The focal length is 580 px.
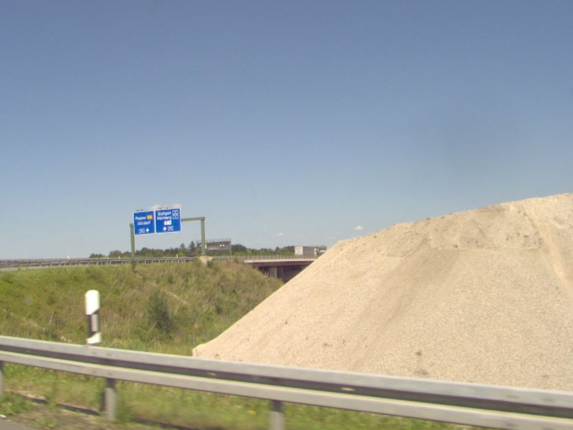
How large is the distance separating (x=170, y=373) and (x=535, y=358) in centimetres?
1900

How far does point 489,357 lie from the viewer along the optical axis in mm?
24313

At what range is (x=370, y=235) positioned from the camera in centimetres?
3827

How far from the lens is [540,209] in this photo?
32677 mm

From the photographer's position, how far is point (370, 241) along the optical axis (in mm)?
37596

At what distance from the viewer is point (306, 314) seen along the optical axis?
108 feet

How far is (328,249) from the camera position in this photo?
142 ft

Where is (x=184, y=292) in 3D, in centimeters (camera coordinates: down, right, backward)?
(987, -1360, -7553)

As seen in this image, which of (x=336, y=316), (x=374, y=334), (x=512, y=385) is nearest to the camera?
(x=512, y=385)

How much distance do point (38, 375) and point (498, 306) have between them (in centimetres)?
2151

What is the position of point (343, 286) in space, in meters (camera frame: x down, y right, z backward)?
(3.93, 3.15, -33.37)

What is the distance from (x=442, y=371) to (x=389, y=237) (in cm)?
1266

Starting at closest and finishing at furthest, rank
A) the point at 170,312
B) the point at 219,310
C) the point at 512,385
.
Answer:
the point at 512,385, the point at 170,312, the point at 219,310

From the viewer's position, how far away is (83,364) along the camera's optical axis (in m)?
6.00

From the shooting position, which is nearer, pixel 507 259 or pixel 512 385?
pixel 512 385

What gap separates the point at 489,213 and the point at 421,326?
957 centimetres

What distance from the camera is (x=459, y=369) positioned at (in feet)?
79.3

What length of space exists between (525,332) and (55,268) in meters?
51.5

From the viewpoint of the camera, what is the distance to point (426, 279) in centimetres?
3007

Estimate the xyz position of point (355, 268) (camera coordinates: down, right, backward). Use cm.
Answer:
(302, 392, -3466)

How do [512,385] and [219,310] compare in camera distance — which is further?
[219,310]

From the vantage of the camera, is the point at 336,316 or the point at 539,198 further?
the point at 539,198

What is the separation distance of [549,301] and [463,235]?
21.8 feet
